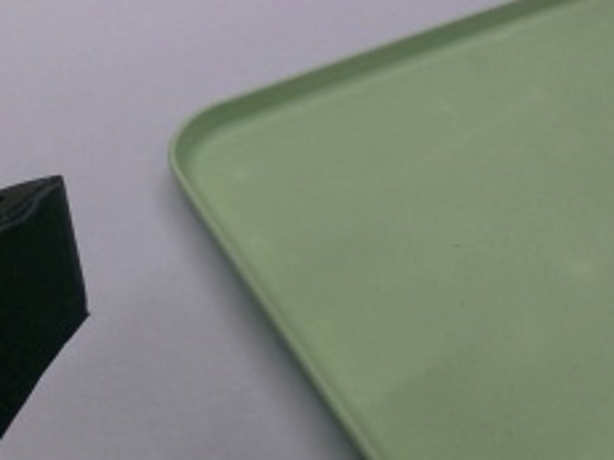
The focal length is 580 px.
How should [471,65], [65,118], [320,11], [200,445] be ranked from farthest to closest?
[320,11] → [471,65] → [65,118] → [200,445]

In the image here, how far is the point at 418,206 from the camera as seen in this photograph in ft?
0.735

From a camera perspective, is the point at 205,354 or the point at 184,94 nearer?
the point at 205,354

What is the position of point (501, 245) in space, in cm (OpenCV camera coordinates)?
(7.1, 0.6, 20.9)

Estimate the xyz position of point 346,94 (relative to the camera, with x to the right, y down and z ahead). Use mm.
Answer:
(19, -65, 275)

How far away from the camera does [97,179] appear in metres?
0.241

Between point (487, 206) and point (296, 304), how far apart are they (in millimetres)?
87

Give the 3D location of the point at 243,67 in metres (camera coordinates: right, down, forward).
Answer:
(-0.033, -0.084, 0.299)

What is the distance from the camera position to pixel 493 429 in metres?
0.163

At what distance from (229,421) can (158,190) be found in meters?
0.106

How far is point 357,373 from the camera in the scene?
176 mm

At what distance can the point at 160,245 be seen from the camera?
0.215 metres

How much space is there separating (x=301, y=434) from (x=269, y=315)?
0.121ft

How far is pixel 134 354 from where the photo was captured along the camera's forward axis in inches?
7.22

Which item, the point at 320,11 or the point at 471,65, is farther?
the point at 320,11

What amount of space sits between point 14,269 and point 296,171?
170 mm

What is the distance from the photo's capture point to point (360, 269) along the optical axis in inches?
8.02

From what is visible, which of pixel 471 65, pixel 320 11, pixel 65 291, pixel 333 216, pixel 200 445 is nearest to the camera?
pixel 65 291

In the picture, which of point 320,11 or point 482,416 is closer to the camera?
point 482,416

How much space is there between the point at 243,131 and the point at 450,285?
4.60 inches

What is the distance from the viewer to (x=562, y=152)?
0.244 metres

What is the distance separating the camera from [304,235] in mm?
215

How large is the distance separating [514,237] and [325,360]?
86 millimetres
